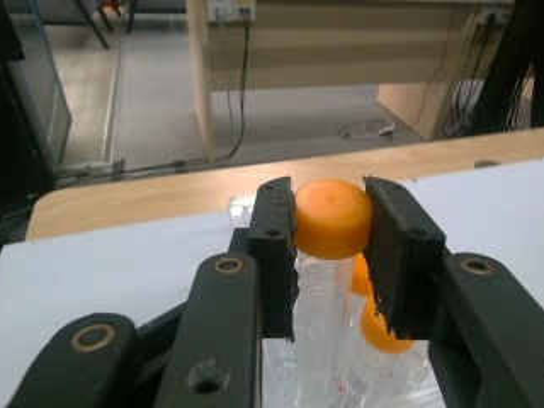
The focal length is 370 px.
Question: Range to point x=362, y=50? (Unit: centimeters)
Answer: I'd estimate 150.0 cm.

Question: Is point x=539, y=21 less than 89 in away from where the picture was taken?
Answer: Yes.

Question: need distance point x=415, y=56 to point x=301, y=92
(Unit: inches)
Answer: It comes to 35.9 in.

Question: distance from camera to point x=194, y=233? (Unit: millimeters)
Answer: I'd say 334 mm.

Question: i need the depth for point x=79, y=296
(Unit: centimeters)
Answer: Depth: 27.6 cm.

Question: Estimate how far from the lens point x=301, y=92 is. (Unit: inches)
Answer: I'd estimate 93.1 in.

